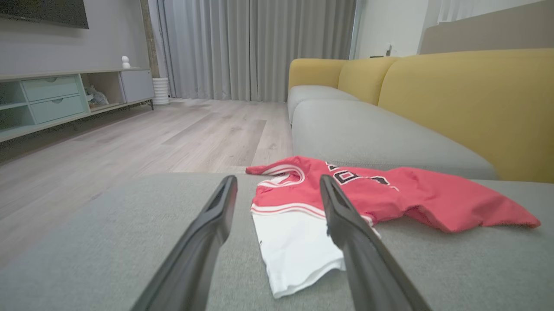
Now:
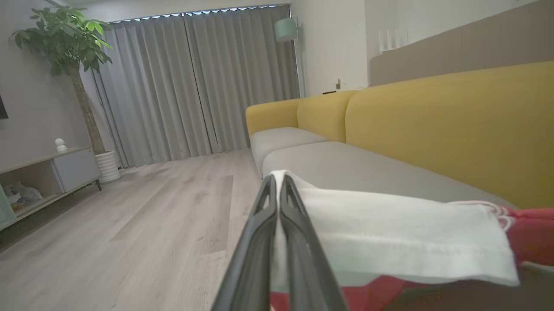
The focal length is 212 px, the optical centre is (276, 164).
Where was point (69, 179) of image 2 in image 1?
[130, 92]
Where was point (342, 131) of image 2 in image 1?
[376, 95]
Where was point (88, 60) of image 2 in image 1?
out of view
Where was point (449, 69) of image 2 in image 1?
[494, 49]
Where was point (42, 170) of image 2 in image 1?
[111, 80]
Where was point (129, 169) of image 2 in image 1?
[176, 99]
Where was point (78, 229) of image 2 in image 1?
[136, 132]
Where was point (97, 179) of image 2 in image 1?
[151, 99]
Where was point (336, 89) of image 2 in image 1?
[385, 55]
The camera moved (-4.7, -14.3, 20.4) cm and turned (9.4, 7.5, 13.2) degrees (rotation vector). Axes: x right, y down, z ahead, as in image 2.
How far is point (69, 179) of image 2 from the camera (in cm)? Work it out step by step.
In image 1: (130, 92)
Lens distortion: too large to triangulate
Estimated depth ≈ 182.2 cm
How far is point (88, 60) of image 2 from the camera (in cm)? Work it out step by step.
In image 1: out of view, so can't triangulate
Estimated depth ≈ 213.5 cm
